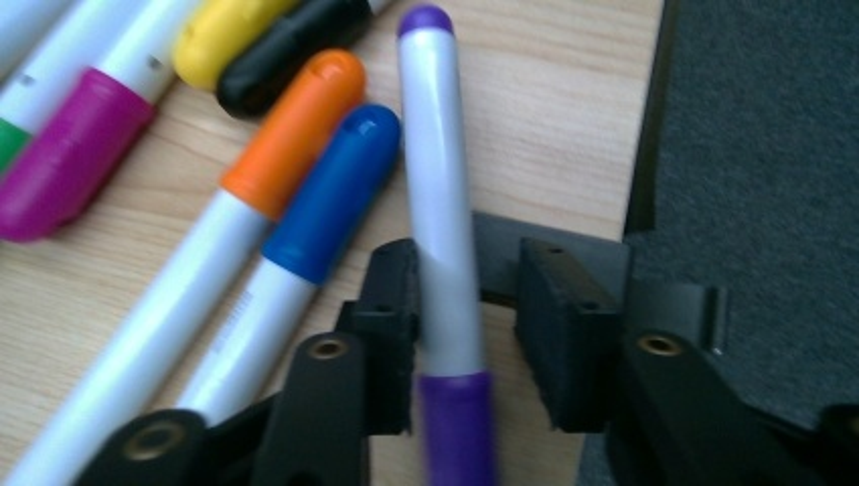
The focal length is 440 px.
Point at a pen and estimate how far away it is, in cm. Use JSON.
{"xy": [138, 359], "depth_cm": 10.2}
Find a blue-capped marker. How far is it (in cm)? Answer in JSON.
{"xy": [304, 246], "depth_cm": 10.4}
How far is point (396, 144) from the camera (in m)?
0.11
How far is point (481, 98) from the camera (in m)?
0.12
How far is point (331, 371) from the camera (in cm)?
6.1
